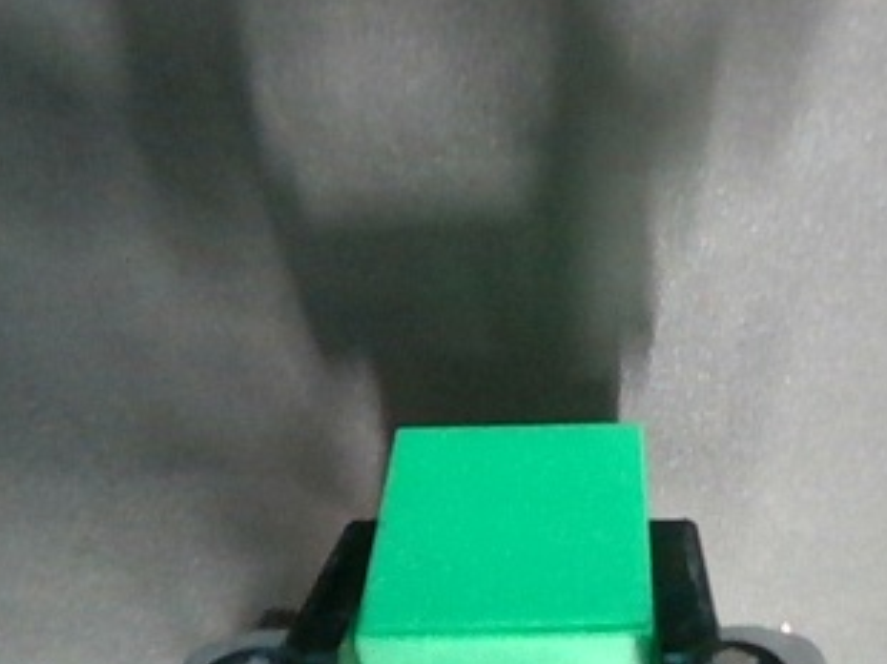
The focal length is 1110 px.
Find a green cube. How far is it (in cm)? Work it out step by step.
Location: (513, 619)
Opposite edges: (359, 615), (653, 615)
Size in the image = 653 - 359 = 294 px
Actual size ≈ 3.4 cm
Depth = focal length * actual size / size in the image = 1110 * 3.4 / 294 = 12.8 cm
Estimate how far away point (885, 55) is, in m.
0.14
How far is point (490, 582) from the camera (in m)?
0.13
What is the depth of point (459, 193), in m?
0.15
